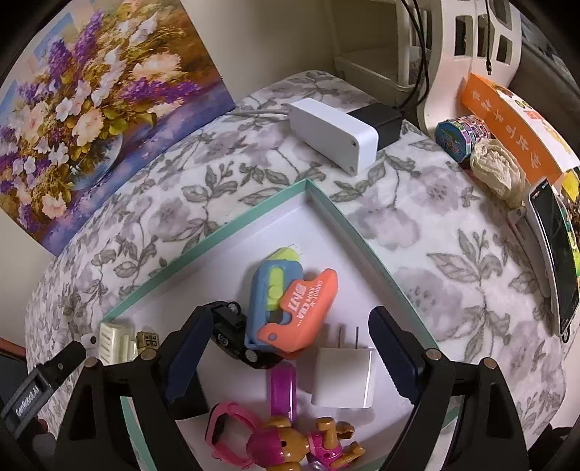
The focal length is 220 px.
Q1. Where in the image can you see the white plug?
A1. <343, 377>

